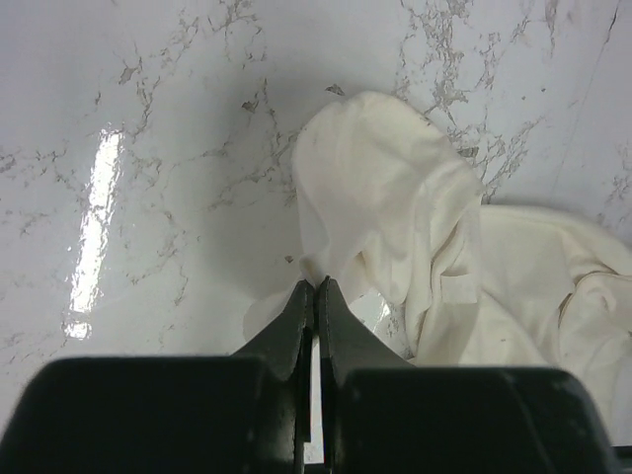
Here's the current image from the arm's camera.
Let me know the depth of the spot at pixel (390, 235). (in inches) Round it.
Somewhere near 11 inches.
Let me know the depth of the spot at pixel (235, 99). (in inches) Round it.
Somewhere near 10 inches.
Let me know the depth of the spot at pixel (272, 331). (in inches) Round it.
Somewhere near 4 inches.
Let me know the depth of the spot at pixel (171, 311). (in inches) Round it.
Somewhere near 11 inches.
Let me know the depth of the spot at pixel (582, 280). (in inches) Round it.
Somewhere near 15 inches.
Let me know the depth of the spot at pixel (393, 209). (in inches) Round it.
Somewhere near 11 inches.
